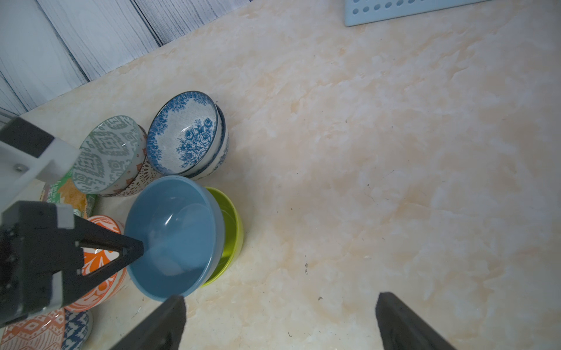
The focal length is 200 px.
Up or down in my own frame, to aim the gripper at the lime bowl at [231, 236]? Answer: down
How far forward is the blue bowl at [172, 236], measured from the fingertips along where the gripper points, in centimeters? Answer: 11.9 cm
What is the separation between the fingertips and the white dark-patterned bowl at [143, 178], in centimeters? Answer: 28.6 cm
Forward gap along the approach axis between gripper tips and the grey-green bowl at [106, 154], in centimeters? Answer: 23.1 cm
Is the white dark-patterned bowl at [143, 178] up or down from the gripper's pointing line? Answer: down
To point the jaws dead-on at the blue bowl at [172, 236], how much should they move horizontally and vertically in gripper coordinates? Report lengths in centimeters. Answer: left: 12.7 cm; down: 7.2 cm
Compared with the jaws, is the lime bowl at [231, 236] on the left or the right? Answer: left
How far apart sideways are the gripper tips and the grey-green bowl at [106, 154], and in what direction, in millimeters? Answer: left: 273 mm
